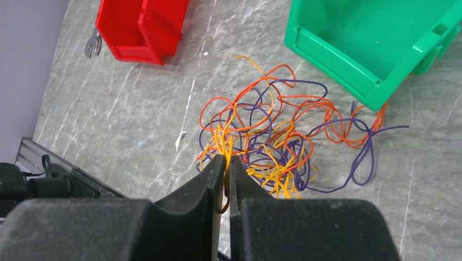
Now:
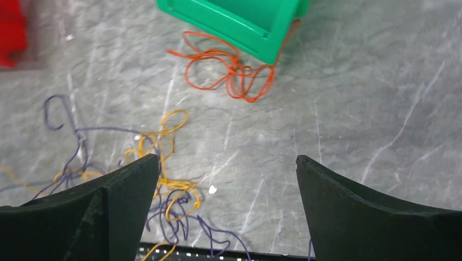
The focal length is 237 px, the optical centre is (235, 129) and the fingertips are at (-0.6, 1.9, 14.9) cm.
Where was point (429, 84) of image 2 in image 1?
out of view
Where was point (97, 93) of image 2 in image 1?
[209, 99]
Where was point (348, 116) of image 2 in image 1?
[452, 189]
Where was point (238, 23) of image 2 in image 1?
[353, 67]
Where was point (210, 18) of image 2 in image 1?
[327, 59]
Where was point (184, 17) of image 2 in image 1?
[304, 54]
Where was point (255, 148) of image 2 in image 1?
[333, 188]
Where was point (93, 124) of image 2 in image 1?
[197, 122]
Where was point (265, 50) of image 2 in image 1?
[373, 96]
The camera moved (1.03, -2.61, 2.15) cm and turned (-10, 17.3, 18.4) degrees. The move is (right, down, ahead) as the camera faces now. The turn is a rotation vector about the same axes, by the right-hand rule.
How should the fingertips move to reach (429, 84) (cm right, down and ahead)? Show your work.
In image 1: out of view, so can't triangulate
Estimated depth ~ 20.5 cm
Right of the camera ~ 17.0 cm
Down from the camera ~ -4.0 cm
Offset = (right, down, depth) - fingertips = (17.0, -4.0, 20.5) - (-0.6, 1.9, 14.9) = (17.6, -5.9, 5.6) cm
Is that point where the fingertips would close? no
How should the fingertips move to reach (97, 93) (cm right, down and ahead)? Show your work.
In image 1: (209, 99)
Lens distortion: small
With the camera's turn undone = (209, 99) rotated by (10, -17.3, -18.4) degrees = (113, 75)
Parallax in y = 75 - 93 = -18 px
Pixels from centre = 75 - 129 = -54 px
Depth = (focal length * move down - pixels from centre * move ahead) / parallax = (237 * (-2.61) - (-54) * 2.15) / (-18) = (-618.57 - (-116.1)) / (-18) = -502.47 / (-18) = 27.9 cm
Right of the camera ~ -16.4 cm
Down from the camera ~ -4.2 cm
Offset = (right, down, depth) - fingertips = (-16.4, -4.2, 27.9) - (-0.6, 1.9, 14.9) = (-15.8, -6.1, 13.0) cm
Is that point where the fingertips would close? no
